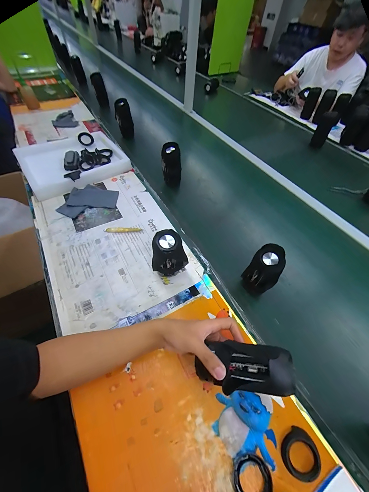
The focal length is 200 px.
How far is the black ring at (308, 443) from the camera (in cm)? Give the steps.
Endpoints: (286, 433), (314, 480)
Physical span ~ 9.2 cm
Span in pixels = sqrt((314 - 286)**2 + (480 - 433)**2) = 55 px
Depth = focal length * physical span / span in pixels = 200 * 9.2 / 55 = 33.5 cm
